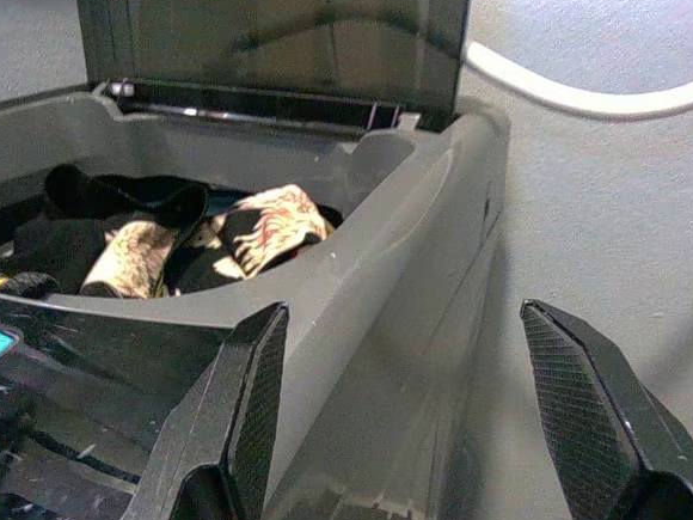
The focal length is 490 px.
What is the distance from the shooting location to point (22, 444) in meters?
0.153

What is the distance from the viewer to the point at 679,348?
543 millimetres

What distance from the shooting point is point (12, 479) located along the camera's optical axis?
5.69 inches

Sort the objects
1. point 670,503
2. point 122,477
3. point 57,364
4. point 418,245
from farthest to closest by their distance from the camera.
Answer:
point 418,245
point 57,364
point 122,477
point 670,503

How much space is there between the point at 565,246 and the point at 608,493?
52.7 centimetres

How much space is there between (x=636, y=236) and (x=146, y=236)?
0.488 meters

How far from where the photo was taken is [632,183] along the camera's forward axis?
49.5 cm

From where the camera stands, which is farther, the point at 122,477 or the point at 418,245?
the point at 418,245

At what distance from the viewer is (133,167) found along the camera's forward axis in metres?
0.541

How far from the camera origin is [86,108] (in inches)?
20.61

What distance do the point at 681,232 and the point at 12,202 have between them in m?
0.679

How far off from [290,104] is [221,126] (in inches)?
3.30

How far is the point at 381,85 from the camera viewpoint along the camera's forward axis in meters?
0.415

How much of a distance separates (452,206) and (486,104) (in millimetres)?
165

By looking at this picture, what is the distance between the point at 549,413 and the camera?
99 mm

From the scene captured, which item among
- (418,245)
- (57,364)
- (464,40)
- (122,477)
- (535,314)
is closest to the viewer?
(535,314)

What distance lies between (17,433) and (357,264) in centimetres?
13.5

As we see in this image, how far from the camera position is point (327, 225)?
0.418m

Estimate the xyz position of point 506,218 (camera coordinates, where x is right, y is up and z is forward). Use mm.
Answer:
(188, 50, 566)

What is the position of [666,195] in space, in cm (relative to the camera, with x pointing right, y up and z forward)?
(32.6, 6.6, 48.6)

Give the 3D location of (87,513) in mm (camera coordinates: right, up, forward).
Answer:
(-70, -69, 133)

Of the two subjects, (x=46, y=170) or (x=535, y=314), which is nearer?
(x=535, y=314)

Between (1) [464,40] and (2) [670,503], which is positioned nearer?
(2) [670,503]
